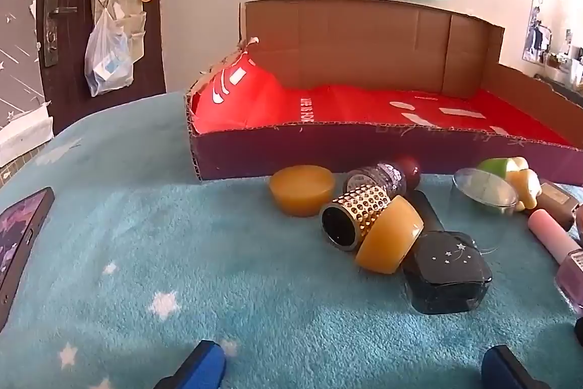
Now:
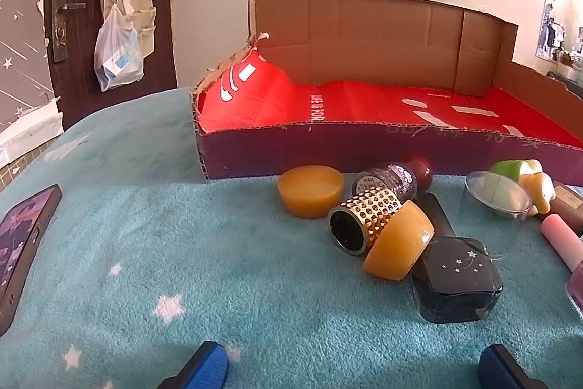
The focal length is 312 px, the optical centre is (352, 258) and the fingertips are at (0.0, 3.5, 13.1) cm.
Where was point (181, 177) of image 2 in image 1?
[174, 178]
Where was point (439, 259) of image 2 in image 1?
[429, 252]
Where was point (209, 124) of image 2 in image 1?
[202, 125]
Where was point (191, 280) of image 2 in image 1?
[185, 277]
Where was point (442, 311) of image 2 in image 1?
[433, 302]
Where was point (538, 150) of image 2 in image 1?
[524, 148]
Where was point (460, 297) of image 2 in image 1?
[451, 288]
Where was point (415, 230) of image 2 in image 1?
[405, 224]
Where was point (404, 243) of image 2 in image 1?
[394, 237]
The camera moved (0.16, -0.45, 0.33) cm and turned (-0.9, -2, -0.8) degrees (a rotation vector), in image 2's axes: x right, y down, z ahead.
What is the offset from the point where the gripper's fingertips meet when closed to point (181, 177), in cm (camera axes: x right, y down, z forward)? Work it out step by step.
Match in image 1: (174, 178)
Lens distortion: too large to triangulate
Depth by eye ≈ 19.9 cm
Right of the camera ≈ -12.5 cm
Down from the camera ≈ -5.9 cm
From the fingertips = (right, down, depth) − fingertips = (-12.5, -5.9, 19.9) − (0.0, 3.5, 13.1) = (-12.5, -9.4, 6.8) cm
Between the fingers? no
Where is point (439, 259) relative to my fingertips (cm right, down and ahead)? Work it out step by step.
Match in image 1: (429, 252)
Lens distortion: small
Without the rotation = (429, 252) rotated by (0.9, 2, 0.8) degrees = (441, 248)
Parallax in y = 248 − 259 = -11 px
Pixels from centre = 248 − 258 = -10 px
Depth = (focal length × move down − pixels from centre × move ahead) / parallax = (312 × (-0.45) − (-10) × 0.33) / (-11) = (-140.4 − (-3.3)) / (-11) = -137.1 / (-11) = 12.5 cm
Right of the camera = (x − centre x) × depth / focal length = (439 − 352) × 12.5 / 312 = 3.5 cm
Down from the camera = (y − centre y) × depth / focal length = (259 − 258) × 12.5 / 312 = 0.0 cm
From the fingertips = (right, down, depth) − fingertips = (3.5, 0.0, 12.5) − (0.0, 3.5, 13.1) = (3.5, -3.5, -0.6) cm
Between the fingers? no
